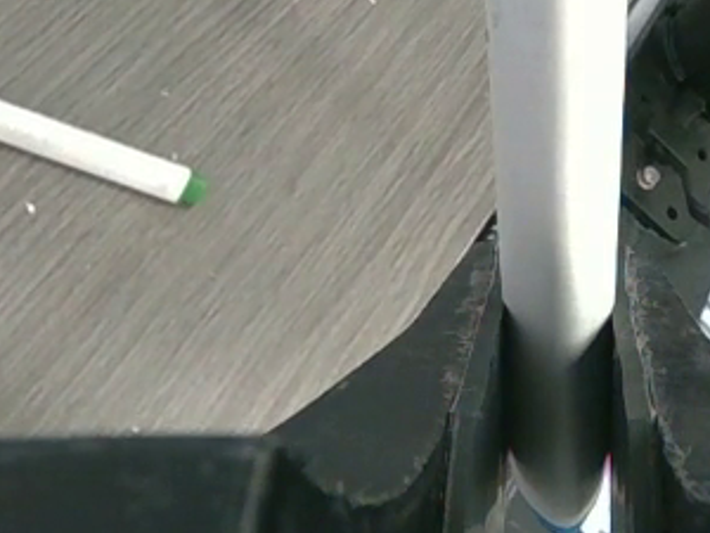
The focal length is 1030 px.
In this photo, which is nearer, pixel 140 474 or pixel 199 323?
pixel 140 474

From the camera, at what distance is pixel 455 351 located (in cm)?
10.4

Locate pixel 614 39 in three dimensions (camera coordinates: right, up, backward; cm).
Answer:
(2.2, 1.9, -8.3)

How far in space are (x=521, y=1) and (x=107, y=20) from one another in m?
0.318

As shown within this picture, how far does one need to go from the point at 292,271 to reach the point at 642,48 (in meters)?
0.204

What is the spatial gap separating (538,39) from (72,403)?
28.3cm

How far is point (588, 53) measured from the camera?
0.269 ft

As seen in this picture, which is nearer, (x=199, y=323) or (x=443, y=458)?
(x=443, y=458)

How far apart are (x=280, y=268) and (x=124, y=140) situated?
6.8 cm

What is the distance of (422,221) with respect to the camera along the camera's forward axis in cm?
40.5

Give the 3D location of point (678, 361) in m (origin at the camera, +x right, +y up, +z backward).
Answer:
(0.031, -0.009, -0.096)

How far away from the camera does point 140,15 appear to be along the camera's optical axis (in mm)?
380

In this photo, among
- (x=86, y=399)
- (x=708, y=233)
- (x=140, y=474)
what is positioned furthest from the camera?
(x=708, y=233)

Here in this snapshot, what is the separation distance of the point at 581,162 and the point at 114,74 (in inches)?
11.95

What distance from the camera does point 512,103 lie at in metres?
0.088

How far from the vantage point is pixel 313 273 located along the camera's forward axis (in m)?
0.381

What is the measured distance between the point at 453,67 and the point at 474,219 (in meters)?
0.067

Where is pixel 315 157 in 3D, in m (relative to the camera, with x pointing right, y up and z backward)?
(-0.013, 0.041, -0.394)

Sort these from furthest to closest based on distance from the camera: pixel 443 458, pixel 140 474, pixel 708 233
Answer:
pixel 708 233
pixel 443 458
pixel 140 474

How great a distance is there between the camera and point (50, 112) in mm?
359

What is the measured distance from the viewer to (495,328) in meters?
0.110

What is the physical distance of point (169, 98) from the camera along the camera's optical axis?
14.81 inches

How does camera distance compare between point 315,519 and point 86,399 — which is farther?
point 86,399
